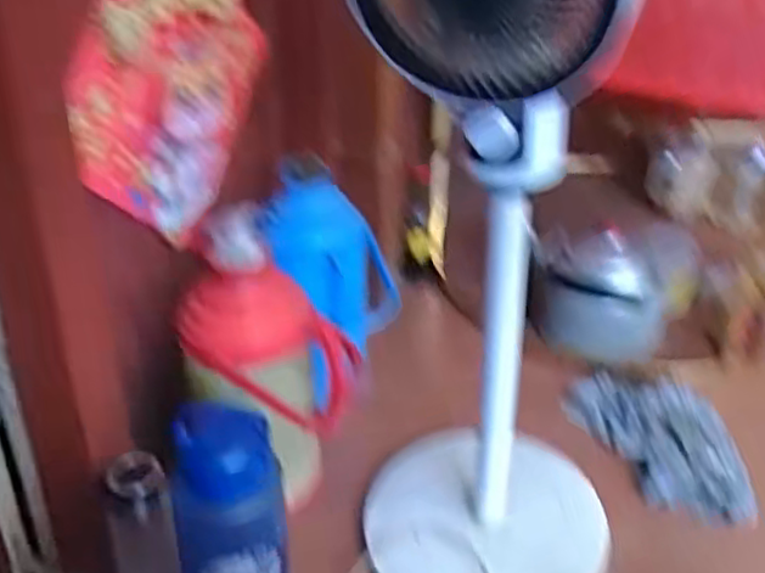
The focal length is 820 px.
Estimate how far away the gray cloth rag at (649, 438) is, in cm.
122.2
